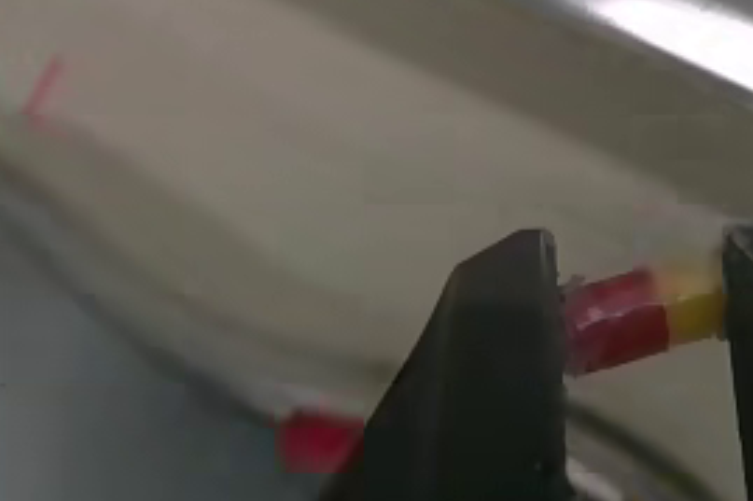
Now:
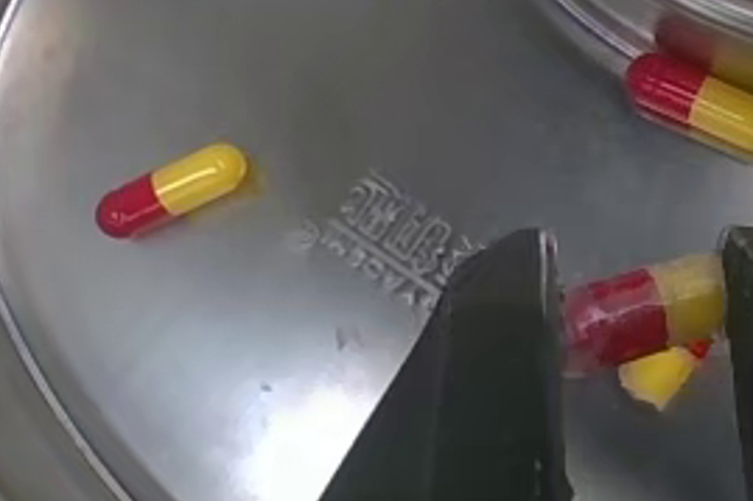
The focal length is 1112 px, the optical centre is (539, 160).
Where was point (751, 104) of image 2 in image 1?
hidden
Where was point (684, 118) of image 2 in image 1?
hidden
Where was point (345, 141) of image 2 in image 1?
out of view
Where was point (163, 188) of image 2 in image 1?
out of view
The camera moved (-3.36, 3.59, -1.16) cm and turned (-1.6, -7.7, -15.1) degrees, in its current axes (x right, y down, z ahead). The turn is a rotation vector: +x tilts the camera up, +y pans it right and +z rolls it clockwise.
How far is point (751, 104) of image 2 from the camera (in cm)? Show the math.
Match in image 1: hidden, so can't triangulate
Estimated depth ~ 14.7 cm
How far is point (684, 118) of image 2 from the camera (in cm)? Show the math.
Match in image 1: hidden, so can't triangulate
Estimated depth ~ 14.9 cm
